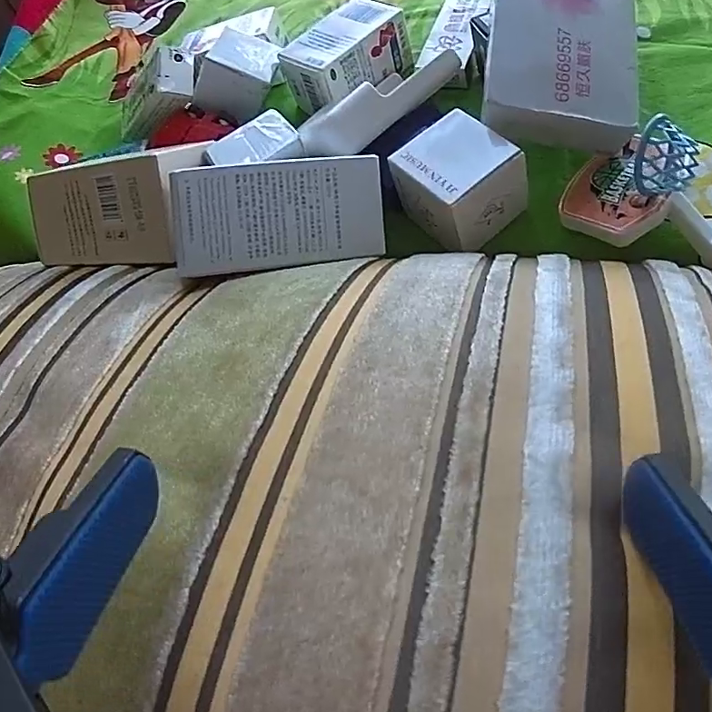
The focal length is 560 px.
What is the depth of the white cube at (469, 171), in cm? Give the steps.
True size: about 5.1 cm
Endpoints: (415, 222), (505, 138)
Size in pixels = sqrt((505 - 415)^2 + (222 - 138)^2) = 123 px
Depth = focal length * true size / size in pixels = 560 * 5.1 / 123 = 23.2 cm
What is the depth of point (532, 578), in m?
0.091
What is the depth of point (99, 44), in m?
0.428
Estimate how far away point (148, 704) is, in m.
0.080
